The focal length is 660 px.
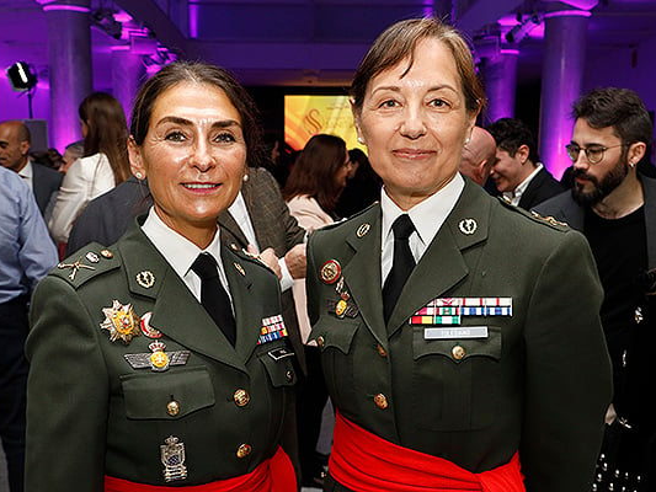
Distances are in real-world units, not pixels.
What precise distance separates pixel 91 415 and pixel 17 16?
10.5m

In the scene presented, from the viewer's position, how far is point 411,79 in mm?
1271

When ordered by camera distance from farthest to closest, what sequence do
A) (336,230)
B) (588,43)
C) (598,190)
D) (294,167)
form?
(588,43) → (294,167) → (598,190) → (336,230)

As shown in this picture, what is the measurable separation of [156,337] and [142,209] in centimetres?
83

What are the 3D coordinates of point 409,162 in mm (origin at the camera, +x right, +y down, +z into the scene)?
(158, -162, 1290)

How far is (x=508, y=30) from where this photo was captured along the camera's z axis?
32.6ft

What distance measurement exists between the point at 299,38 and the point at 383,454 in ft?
43.9

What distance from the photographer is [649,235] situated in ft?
8.27

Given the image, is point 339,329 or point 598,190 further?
point 598,190

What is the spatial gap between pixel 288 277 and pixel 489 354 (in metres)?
1.21

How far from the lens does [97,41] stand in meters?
11.2

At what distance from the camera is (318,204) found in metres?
3.50

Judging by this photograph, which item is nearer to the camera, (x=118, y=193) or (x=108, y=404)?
(x=108, y=404)

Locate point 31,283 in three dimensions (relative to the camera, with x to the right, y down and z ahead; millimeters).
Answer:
(-1316, 166, 2912)

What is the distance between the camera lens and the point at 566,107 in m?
8.23

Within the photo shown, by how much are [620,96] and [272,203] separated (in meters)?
1.44

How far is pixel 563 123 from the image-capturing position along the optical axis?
830 cm

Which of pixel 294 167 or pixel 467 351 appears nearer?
pixel 467 351

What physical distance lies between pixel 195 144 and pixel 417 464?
749 mm

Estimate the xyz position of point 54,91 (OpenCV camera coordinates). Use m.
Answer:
(-3.44, -1.95, 8.27)

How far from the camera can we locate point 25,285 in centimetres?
298

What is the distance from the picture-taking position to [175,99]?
1.31 meters

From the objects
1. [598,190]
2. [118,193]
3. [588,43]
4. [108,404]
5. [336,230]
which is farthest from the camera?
[588,43]
